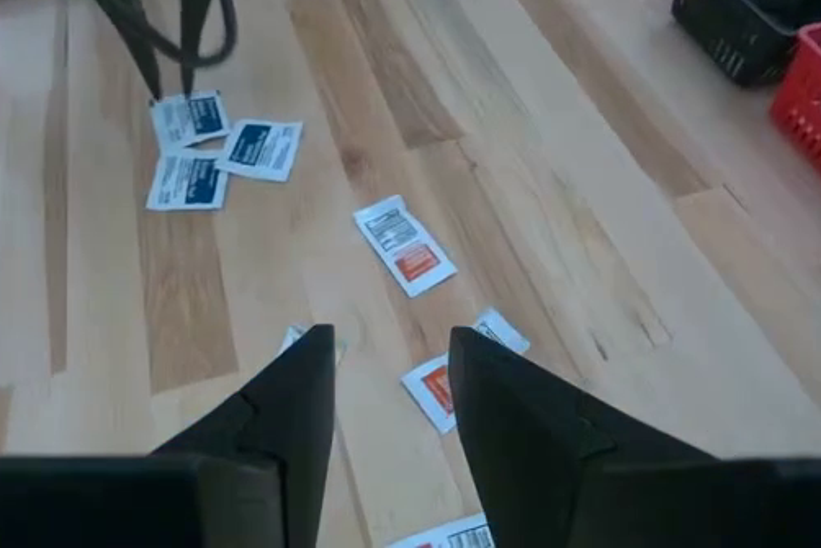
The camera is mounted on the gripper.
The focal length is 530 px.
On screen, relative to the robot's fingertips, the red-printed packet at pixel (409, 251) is higher.
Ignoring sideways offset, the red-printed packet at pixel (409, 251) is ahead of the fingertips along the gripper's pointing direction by 188 millimetres.
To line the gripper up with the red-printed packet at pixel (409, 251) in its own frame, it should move 27 millimetres right and 49 millimetres down.
